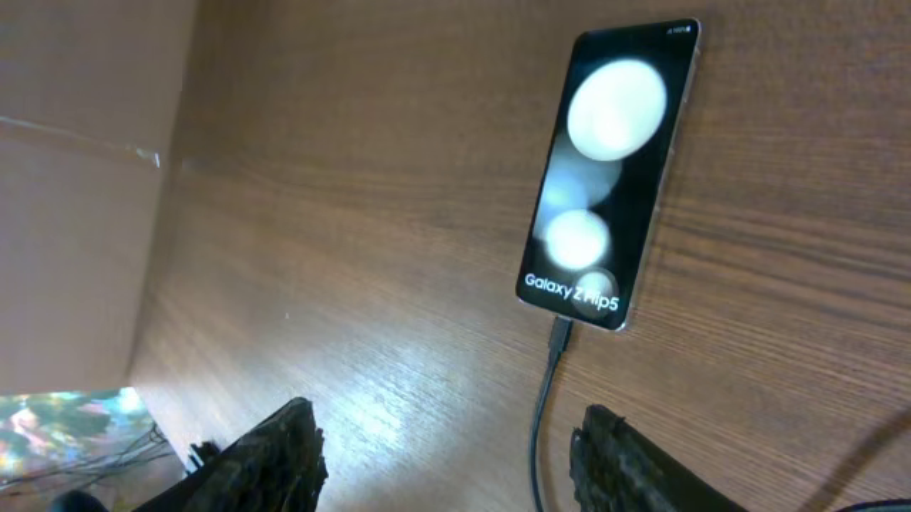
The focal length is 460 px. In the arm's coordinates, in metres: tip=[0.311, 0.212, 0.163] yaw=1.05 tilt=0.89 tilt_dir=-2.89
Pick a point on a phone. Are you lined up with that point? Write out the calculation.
Phone: pixel (631, 63)
Going straight down, the gripper lands at: (683, 370)
Gap right in the picture: about -0.013 m
Gap up in the picture: about 0.165 m
Picture right, in the arm's axes = (cos(yaw), sin(yaw)) = (cos(1.05), sin(1.05)) = (0.498, 0.867)
Picture up, in the arm's axes = (-sin(yaw), cos(yaw)) = (-0.867, 0.498)
Move = gap right * picture right + gap up * picture up = -0.013 * (0.498, 0.867) + 0.165 * (-0.867, 0.498) = (-0.150, 0.071) m
Goal = tip + move = (0.311, 0.212) + (-0.150, 0.071) = (0.161, 0.283) m
Length of the move = sqrt((-0.150)^2 + 0.071^2) = 0.166 m
Lined up (within 0.02 m)? 0.166 >= 0.02, so no
